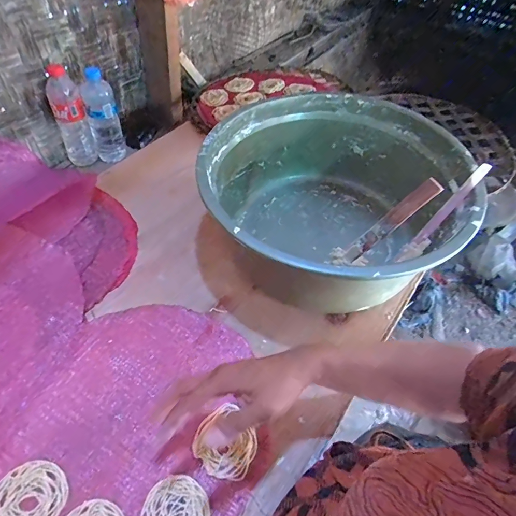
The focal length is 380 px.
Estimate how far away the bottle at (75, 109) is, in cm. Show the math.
Edge pixels: (52, 63), (88, 165)
Physical span ~ 24.8 cm
Span in pixels = sqrt((88 - 52)**2 + (165 - 63)**2) = 108 px
Depth = focal length * physical span / span in pixels = 380 * 24.8 / 108 = 87.3 cm
